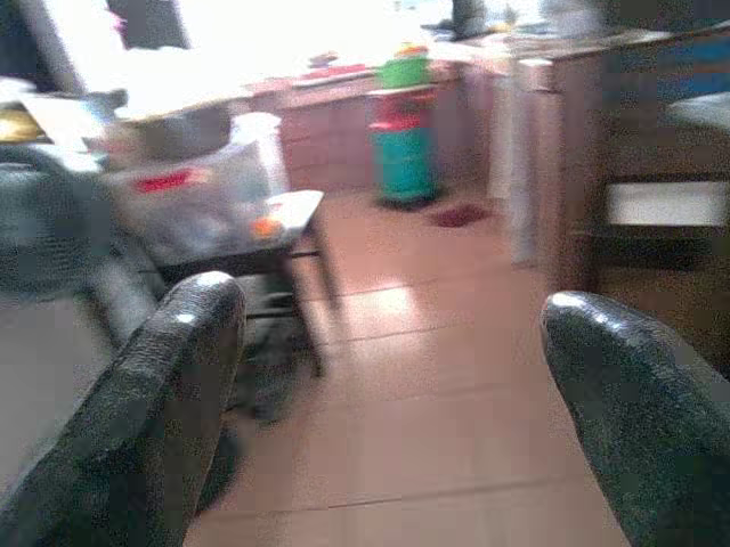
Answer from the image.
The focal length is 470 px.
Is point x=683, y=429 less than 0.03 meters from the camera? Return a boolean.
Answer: False
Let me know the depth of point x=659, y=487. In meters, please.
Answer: 0.066
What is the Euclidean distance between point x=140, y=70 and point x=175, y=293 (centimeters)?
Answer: 146.3
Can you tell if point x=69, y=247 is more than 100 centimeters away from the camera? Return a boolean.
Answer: False
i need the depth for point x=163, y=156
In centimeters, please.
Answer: 104.3
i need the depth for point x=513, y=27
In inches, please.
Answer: 50.6
